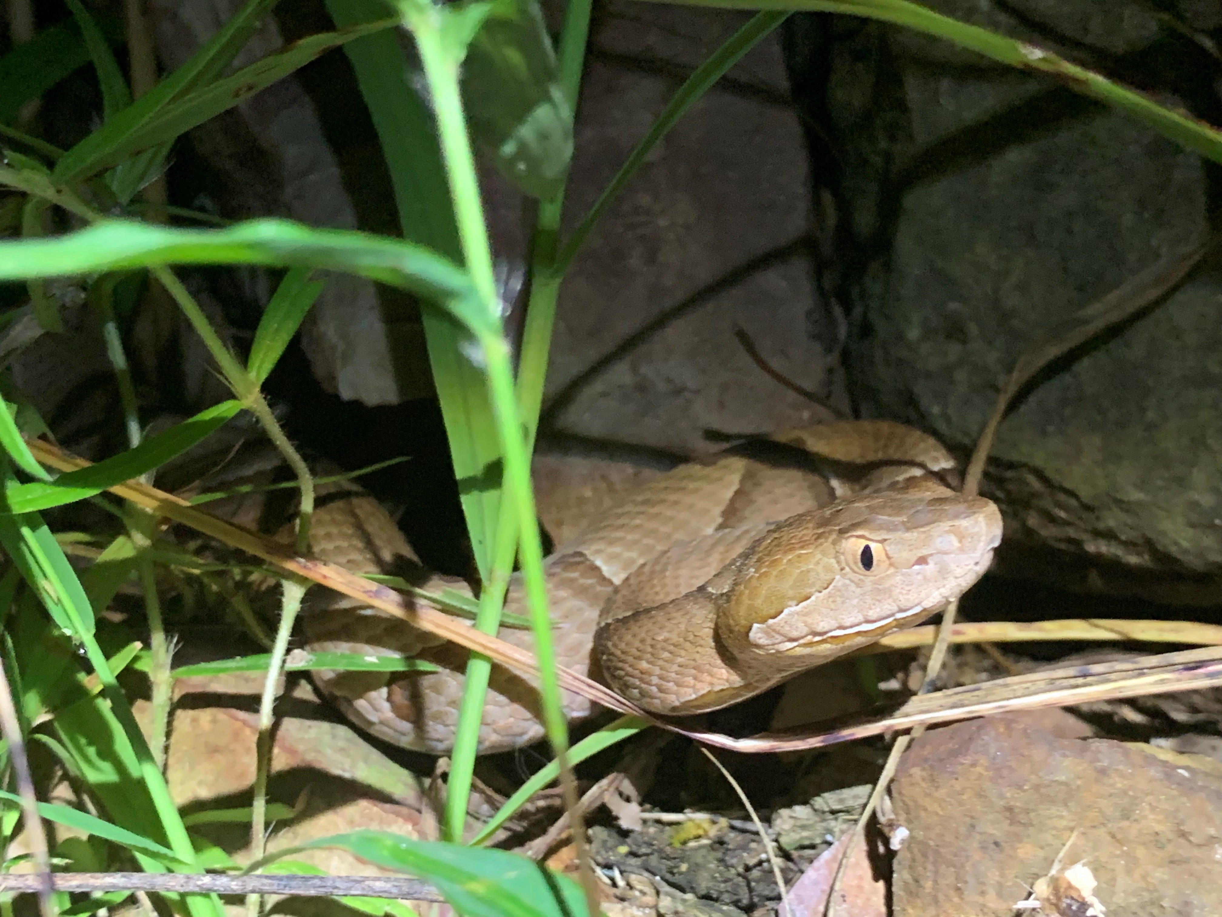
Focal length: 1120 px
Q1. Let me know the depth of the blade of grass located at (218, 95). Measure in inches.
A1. 5.5 inches

